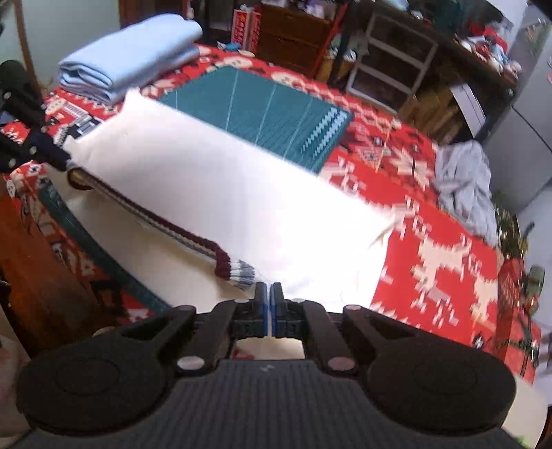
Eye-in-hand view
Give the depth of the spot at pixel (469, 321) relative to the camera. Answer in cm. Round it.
23cm
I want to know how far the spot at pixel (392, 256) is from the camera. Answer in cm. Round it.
27cm
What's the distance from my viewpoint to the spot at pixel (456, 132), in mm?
1109mm
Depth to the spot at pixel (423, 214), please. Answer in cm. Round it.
32cm
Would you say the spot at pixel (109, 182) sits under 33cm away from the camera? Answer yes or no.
yes
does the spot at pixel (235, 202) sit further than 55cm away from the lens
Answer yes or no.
no
